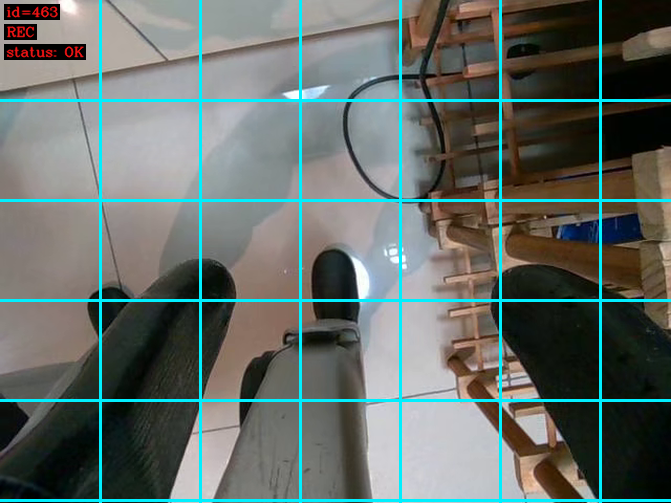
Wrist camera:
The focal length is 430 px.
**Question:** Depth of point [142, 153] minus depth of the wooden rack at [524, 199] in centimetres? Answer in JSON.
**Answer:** {"value_cm": 32.2}

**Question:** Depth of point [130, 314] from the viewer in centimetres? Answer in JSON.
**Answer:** {"value_cm": 7.2}

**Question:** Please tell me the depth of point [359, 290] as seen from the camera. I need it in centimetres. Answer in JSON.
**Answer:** {"value_cm": 65.9}

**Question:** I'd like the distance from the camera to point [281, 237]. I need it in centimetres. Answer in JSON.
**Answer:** {"value_cm": 65.2}

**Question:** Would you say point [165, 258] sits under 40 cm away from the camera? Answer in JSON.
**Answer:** {"value": false}

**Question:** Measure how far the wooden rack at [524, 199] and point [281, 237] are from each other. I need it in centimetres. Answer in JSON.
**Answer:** {"value_cm": 40.6}

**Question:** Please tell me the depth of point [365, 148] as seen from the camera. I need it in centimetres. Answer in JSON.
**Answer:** {"value_cm": 62.7}

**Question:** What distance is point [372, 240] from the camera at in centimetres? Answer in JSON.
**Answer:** {"value_cm": 65.0}

